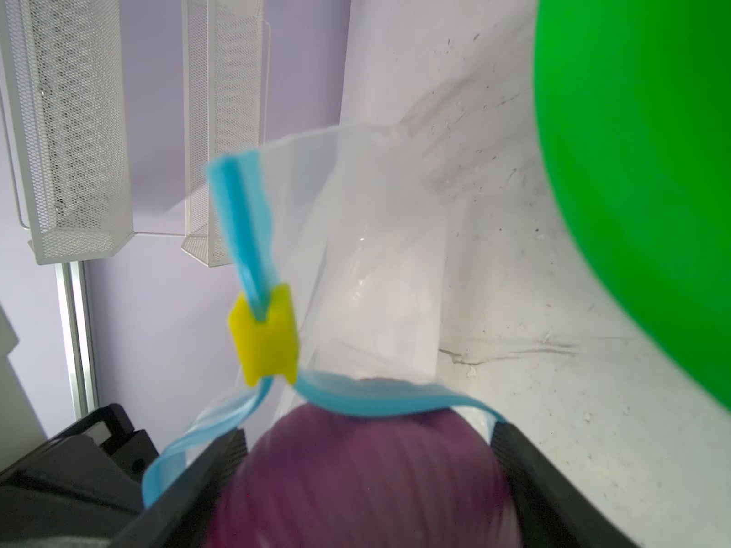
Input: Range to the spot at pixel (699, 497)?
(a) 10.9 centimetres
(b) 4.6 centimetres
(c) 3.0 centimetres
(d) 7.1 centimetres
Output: (a) 10.9 centimetres
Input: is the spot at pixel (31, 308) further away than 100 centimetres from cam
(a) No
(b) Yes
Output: (a) No
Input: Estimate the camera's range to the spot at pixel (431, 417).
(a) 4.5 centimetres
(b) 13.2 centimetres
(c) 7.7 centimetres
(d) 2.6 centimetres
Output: (c) 7.7 centimetres
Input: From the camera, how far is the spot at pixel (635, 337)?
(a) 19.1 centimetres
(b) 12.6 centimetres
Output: (b) 12.6 centimetres
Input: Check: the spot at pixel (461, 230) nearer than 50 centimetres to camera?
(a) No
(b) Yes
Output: (b) Yes
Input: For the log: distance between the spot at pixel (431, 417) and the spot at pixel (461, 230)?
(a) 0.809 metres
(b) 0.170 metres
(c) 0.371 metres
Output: (b) 0.170 metres
